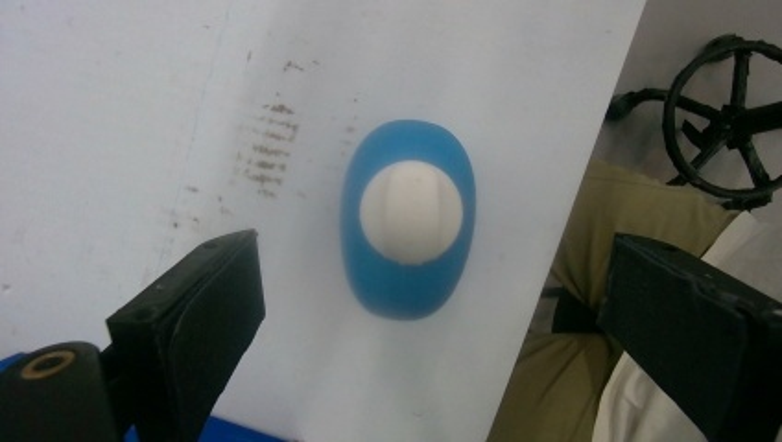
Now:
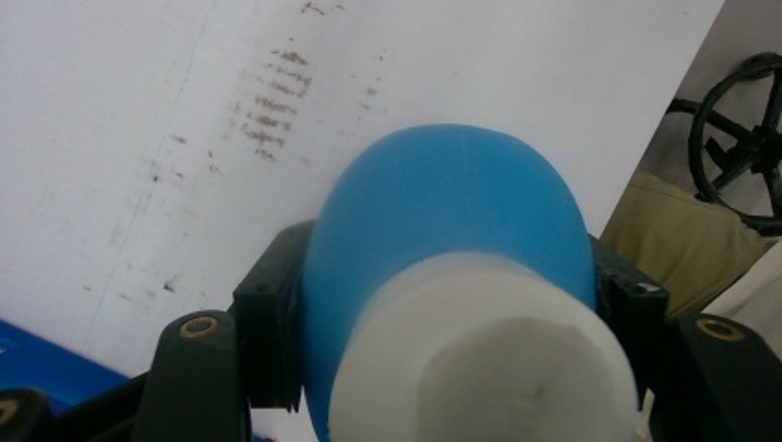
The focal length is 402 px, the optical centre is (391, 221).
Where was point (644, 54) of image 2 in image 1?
[579, 69]
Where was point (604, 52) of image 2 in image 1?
[544, 72]
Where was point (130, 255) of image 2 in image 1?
hidden
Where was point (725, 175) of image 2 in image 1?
[702, 155]
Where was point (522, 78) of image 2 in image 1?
[478, 102]
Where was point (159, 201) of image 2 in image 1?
[180, 244]
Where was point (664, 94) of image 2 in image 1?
[602, 99]
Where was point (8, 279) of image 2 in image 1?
[58, 326]
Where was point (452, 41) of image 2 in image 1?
[414, 79]
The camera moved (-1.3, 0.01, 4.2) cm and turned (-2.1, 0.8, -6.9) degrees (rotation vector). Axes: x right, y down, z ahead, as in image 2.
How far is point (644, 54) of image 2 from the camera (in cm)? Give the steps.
In image 1: (579, 69)
Lens distortion: small
Corrected for the turn = (579, 69) rotated by (2.1, -0.8, 6.9) degrees = (593, 77)
Shift in x = 593 - 644 = -51 px
Pixels from centre = 593 - 391 = 202 px
Depth = (focal length * move right - pixels from centre * move ahead) / shift = (402 * (-1.3) - 202 * 4.2) / (-51) = (-522.6 - 848.4) / (-51) = -1371 / (-51) = 26.9 cm
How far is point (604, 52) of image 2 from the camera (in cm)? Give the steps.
In image 1: (544, 72)
Lens distortion: small
Corrected for the turn = (544, 72) rotated by (2.1, -0.8, 6.9) degrees = (557, 75)
Shift in x = 557 - 604 = -47 px
Pixels from centre = 557 - 391 = 166 px
Depth = (focal length * move right - pixels from centre * move ahead) / shift = (402 * (-1.3) - 166 * 4.2) / (-47) = (-522.6 - 697.2) / (-47) = -1219.8 / (-47) = 26.0 cm
